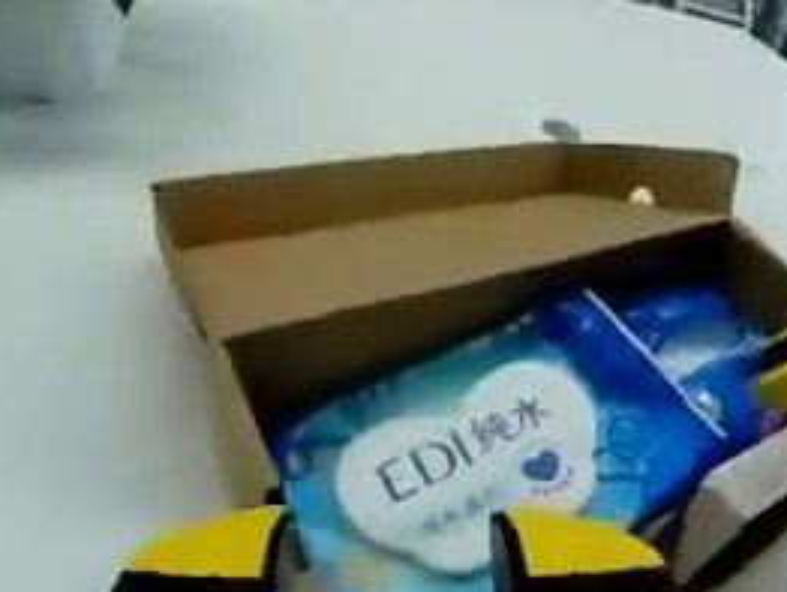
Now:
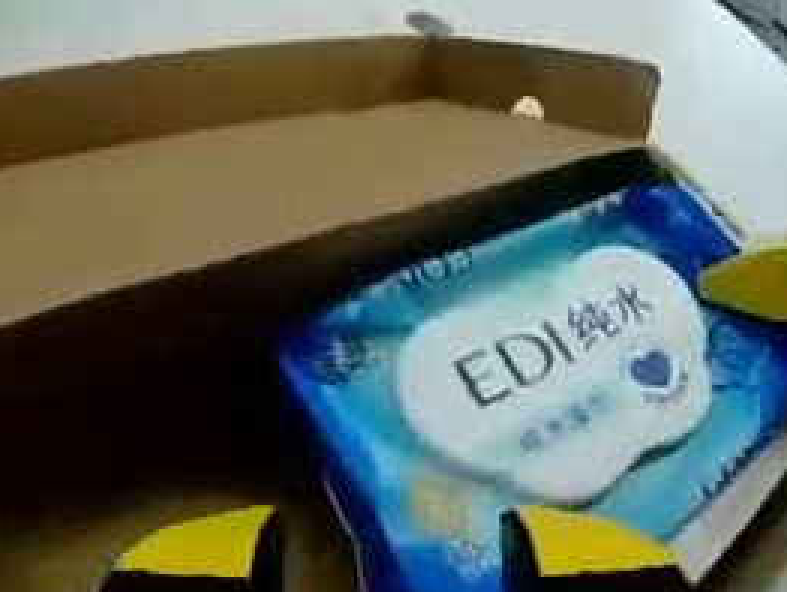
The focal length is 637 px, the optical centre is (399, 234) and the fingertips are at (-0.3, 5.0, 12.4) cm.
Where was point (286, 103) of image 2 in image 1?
[459, 196]
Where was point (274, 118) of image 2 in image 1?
[448, 208]
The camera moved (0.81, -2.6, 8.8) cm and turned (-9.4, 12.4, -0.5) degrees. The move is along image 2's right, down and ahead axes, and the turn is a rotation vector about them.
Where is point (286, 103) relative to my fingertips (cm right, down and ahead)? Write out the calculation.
In image 1: (459, 196)
Lens distortion: too large to triangulate
Depth ≈ 32.5 cm
Right of the camera ≈ -5.9 cm
Down from the camera ≈ -6.8 cm
From the fingertips = (right, down, depth) − fingertips = (-5.9, -6.8, 32.5) − (-0.3, 5.0, 12.4) = (-5.6, -11.8, 20.1) cm
Between the fingers? no
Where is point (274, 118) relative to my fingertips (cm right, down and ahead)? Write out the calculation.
In image 1: (448, 208)
Lens distortion: too large to triangulate
Depth ≈ 32.3 cm
Right of the camera ≈ -6.5 cm
Down from the camera ≈ -6.0 cm
From the fingertips = (right, down, depth) − fingertips = (-6.5, -6.0, 32.3) − (-0.3, 5.0, 12.4) = (-6.2, -11.0, 19.9) cm
Between the fingers? no
